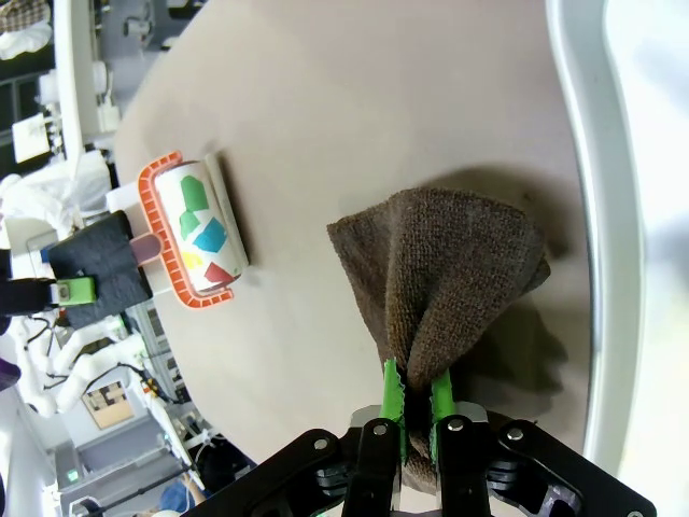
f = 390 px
With the spot at pixel column 539, row 103 set to zero depth, the spot at pixel column 86, row 96 sits at 40.9 inches.
With the spot at pixel column 398, row 73 set to zero depth, the spot at pixel column 65, row 32 sits at 35.6 inches.
With the spot at pixel column 543, row 35 set to zero depth, the spot at pixel column 57, row 431 sits at 171.0 inches.
The estimated distance from the spot at pixel column 86, row 96 to the spot at pixel column 57, row 431 is 218.7 inches.
